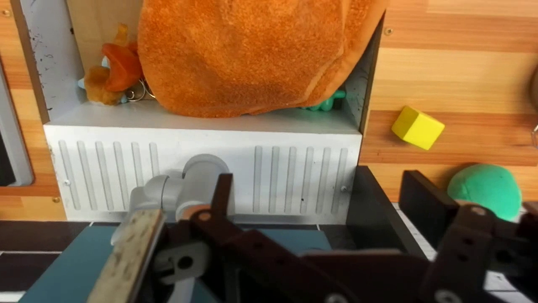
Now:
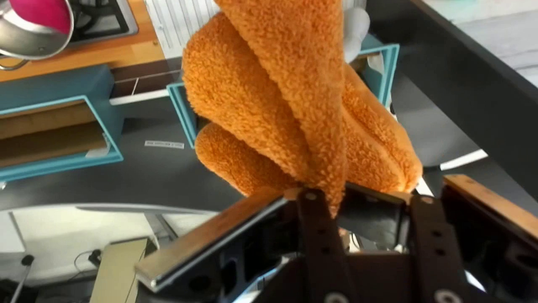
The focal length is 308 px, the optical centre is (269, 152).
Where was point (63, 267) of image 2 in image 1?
out of view
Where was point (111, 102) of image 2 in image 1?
out of view
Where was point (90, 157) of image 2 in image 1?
out of view
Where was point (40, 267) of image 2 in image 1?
out of view
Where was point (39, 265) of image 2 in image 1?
out of view
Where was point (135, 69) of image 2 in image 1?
[12, 230]
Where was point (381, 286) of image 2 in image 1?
on the gripper
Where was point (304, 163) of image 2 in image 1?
out of view
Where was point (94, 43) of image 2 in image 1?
out of view
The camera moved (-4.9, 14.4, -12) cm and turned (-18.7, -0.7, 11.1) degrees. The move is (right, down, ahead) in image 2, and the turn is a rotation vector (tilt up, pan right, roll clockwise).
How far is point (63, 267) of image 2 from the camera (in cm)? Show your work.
In image 1: out of view, so can't triangulate
Depth ≈ 157.8 cm
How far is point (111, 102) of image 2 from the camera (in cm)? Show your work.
In image 1: out of view, so can't triangulate
Depth ≈ 39.9 cm
